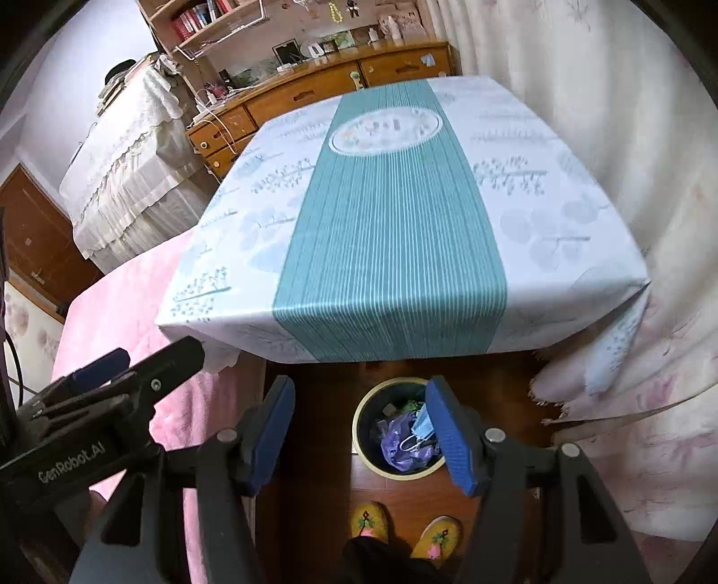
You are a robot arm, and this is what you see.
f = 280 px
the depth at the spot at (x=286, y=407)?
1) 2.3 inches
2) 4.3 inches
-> 2)
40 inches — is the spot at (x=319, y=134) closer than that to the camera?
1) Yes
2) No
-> 1)
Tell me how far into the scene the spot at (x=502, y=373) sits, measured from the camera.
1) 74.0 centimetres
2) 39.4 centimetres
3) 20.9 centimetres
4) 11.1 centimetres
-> 1)
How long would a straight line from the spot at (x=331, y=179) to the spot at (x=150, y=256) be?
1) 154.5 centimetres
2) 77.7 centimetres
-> 2)
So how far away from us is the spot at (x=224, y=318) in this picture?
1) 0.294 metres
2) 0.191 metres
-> 1)
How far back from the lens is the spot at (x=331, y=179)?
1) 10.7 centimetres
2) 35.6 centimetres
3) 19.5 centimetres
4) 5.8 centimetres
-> 2)
